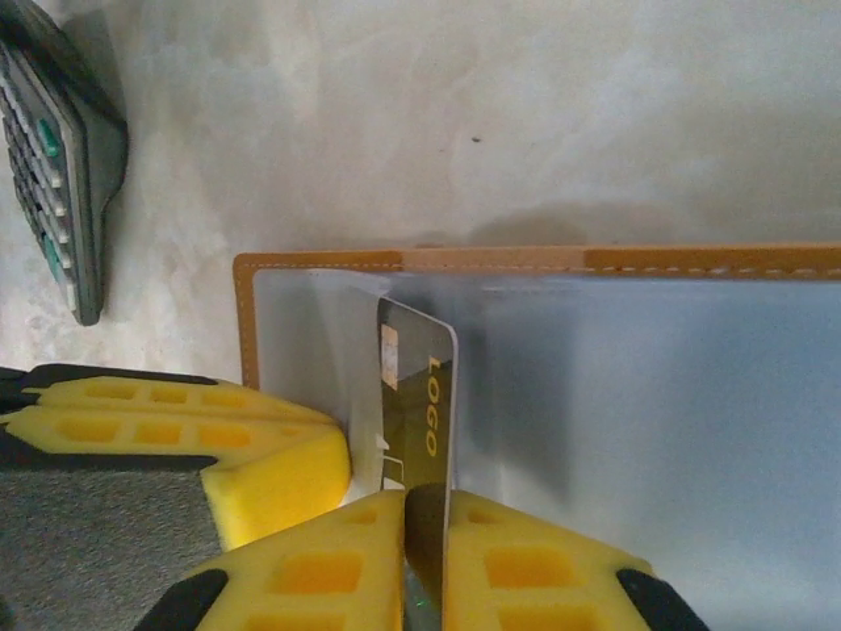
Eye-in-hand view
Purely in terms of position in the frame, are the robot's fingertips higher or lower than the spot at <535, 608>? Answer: Higher.
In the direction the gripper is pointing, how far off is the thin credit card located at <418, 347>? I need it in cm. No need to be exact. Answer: About 2 cm.
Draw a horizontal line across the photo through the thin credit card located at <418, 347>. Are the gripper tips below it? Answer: Yes.
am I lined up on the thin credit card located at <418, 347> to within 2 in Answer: Yes.
